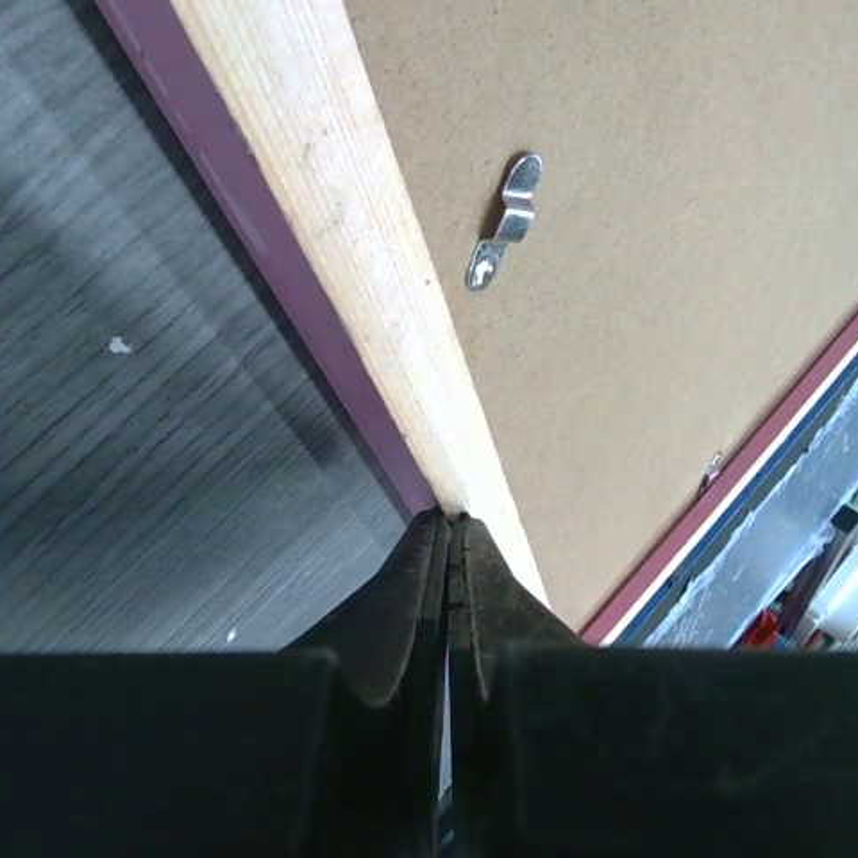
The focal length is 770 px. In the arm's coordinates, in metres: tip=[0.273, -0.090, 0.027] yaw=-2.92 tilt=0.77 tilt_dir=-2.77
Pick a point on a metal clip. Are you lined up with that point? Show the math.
Metal clip: at (506, 220)
Where the gripper would land if it went straight down: (383, 478)
Gap right in the image ~ 0.024 m
Gap up in the image ~ 0.052 m
Image right, in the arm's axes = (cos(yaw), sin(yaw)) = (cos(-2.92), sin(-2.92)) = (-0.976, -0.220)
Image up, in the arm's axes = (-sin(yaw), cos(yaw)) = (0.220, -0.976)
Move = gap right * image right + gap up * image up = 0.024 * (-0.976, -0.220) + 0.052 * (0.220, -0.976) = (-0.012, -0.056) m
Target = tip + move = (0.273, -0.090) + (-0.012, -0.056) = (0.261, -0.146) m
Length of the move = sqrt((-0.012)**2 + (-0.056)**2) = 0.057 m
Lined up (within 0.02 m)? 0.057 >= 0.02, so no
